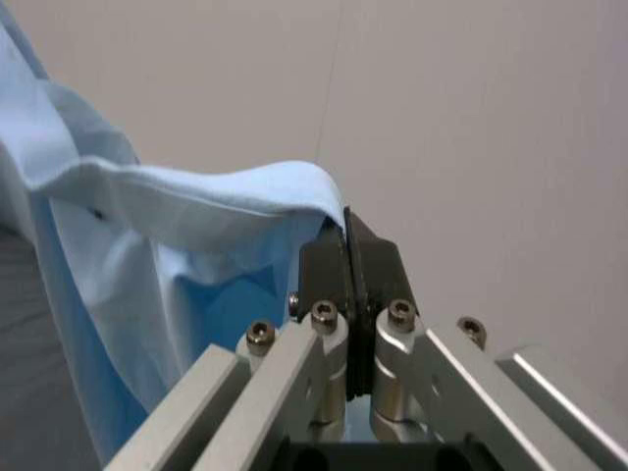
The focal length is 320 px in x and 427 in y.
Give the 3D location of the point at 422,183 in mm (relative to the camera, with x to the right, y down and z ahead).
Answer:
(202, -74, 579)

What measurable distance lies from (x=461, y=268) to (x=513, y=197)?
0.128 metres

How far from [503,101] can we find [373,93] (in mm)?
207

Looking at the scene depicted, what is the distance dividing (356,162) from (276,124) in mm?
195

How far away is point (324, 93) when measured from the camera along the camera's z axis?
623mm

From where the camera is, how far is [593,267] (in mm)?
484

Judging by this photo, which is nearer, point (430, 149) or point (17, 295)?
point (430, 149)

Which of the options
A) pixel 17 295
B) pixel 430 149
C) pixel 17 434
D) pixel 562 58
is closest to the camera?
pixel 562 58

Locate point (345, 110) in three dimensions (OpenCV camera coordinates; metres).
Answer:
(0.067, -0.183, 0.611)

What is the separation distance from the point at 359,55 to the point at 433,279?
34.4 cm

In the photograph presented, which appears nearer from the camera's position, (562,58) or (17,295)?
(562,58)

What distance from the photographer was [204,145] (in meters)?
0.834

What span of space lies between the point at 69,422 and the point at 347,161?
0.836 m

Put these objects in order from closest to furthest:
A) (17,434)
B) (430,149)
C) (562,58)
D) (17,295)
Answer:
(562,58)
(430,149)
(17,434)
(17,295)

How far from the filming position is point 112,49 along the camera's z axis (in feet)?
2.980

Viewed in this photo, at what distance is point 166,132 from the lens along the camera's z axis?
0.898 meters

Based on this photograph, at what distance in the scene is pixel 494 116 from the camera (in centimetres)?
49.1

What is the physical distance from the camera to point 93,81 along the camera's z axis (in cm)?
100.4

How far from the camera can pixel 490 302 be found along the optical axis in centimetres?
58.1

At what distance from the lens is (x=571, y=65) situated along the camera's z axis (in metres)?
0.428

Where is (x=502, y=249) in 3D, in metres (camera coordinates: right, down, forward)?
(0.327, 0.015, 0.542)

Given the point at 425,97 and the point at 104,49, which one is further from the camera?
the point at 104,49

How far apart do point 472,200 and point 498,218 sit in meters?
0.046
